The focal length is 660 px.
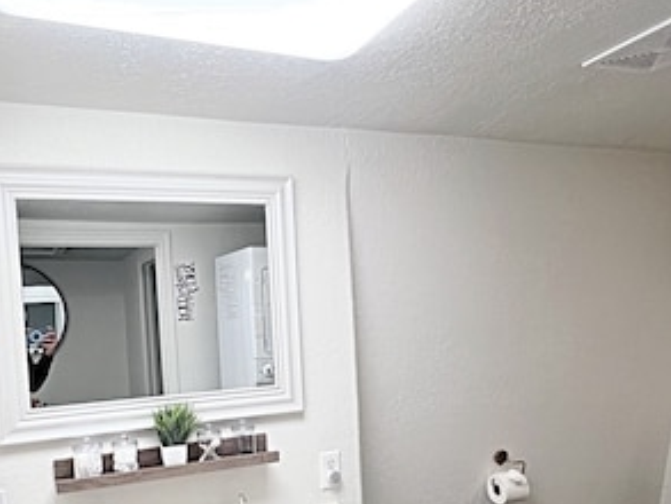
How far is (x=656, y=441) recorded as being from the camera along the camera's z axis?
116 inches

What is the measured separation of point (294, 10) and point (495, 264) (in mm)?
1369

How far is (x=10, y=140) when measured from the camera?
171cm

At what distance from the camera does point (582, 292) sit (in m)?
2.77

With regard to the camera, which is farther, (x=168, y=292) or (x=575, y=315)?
(x=575, y=315)

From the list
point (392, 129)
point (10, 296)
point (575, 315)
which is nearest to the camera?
point (10, 296)

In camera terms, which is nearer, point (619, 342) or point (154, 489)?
point (154, 489)

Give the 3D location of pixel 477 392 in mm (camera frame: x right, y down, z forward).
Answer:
(517, 534, 2471)

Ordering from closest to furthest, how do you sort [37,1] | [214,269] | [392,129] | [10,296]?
1. [37,1]
2. [10,296]
3. [214,269]
4. [392,129]

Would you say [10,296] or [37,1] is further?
[10,296]

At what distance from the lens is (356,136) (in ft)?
7.44

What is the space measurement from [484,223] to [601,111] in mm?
503

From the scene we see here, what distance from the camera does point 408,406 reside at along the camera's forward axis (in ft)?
7.60

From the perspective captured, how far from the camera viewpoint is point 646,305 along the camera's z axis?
9.60 ft

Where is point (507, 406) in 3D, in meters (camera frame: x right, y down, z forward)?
(0.64, 0.60, 2.53)

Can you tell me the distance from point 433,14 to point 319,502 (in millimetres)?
1368

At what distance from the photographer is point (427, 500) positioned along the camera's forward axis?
7.66 feet

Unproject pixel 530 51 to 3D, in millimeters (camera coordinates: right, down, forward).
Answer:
(458, -467, 1773)

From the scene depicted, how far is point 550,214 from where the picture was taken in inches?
107

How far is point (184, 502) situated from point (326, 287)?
0.79 metres

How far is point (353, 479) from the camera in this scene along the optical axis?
204cm

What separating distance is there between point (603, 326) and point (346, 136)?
4.50 feet

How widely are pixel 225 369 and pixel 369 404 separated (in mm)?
570
